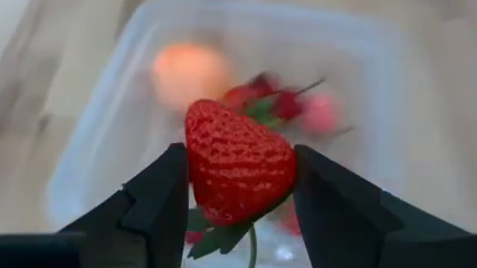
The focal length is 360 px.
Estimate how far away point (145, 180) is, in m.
0.079
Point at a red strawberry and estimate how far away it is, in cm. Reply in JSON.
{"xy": [241, 155], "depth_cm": 10.1}
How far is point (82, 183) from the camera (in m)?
0.275
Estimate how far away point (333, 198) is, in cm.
7.4
